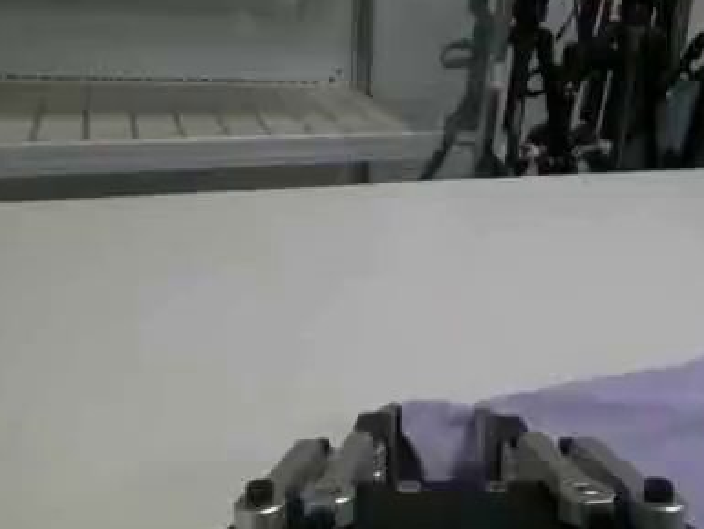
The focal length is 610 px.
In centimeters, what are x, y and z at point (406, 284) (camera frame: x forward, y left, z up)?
(34.0, -3.2, -1.1)

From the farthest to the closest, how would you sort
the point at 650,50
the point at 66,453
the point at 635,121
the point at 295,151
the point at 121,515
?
the point at 635,121
the point at 650,50
the point at 295,151
the point at 66,453
the point at 121,515

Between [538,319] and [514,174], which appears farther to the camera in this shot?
[514,174]

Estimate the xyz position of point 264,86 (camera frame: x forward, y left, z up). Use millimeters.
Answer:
(1118, 156, 320)

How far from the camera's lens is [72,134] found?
79.4 centimetres

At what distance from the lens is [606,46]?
1.09 meters

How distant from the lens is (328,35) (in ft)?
3.81

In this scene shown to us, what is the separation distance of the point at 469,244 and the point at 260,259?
0.447 feet

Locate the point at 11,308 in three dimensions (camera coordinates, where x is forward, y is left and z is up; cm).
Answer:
(29.6, 15.9, -2.1)

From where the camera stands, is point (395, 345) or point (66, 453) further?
point (395, 345)

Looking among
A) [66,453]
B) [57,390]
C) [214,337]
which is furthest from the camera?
[214,337]

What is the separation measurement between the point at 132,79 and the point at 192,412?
3.230ft

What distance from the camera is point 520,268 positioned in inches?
14.52

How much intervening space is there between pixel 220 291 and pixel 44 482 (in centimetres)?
13.5

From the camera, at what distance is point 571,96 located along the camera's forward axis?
3.232 feet

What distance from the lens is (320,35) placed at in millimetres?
1160

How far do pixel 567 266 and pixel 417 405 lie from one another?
187 mm

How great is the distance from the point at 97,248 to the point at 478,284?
220 millimetres

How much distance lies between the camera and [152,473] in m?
0.21

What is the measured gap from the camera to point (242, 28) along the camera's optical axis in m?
1.11

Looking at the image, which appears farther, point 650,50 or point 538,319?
point 650,50

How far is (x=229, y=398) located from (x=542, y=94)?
0.95 m

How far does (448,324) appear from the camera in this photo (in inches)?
11.93
